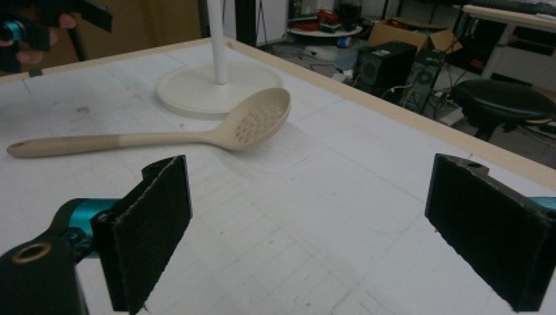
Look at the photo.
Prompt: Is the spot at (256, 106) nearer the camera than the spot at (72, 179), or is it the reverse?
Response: the spot at (72, 179)

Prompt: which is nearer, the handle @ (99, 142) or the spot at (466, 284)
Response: the spot at (466, 284)

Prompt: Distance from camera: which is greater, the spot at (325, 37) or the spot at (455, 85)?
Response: the spot at (325, 37)

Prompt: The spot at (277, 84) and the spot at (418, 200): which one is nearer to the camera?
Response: the spot at (418, 200)

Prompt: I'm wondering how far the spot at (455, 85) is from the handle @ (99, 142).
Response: 117.5 centimetres

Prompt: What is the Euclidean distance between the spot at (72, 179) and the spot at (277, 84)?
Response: 31.7 centimetres

